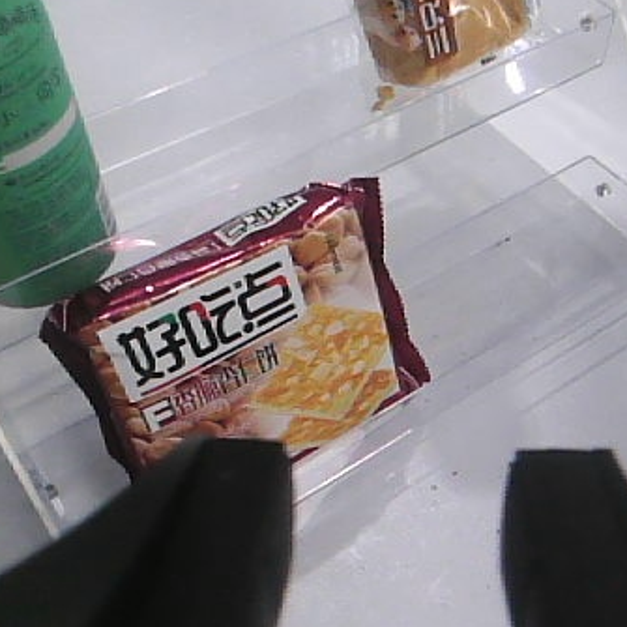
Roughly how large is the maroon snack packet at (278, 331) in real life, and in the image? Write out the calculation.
Physical span ≈ 13.4 cm
Opposite edges: (98, 417), (390, 279)
Apparent span = √((390 - 98)² + (417 - 279)²) = 323 px
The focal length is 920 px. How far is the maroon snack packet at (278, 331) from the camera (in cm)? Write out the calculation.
Distance = focal length × physical span / apparent span = 920 × 13.4 / 323 = 38.2 cm
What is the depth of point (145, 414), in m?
0.360
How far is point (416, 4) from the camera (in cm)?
42.0
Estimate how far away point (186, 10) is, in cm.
68.9
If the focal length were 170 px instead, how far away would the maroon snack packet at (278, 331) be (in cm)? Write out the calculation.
Distance = focal length × physical span / apparent span = 170 × 13.4 / 323 = 7.1 cm
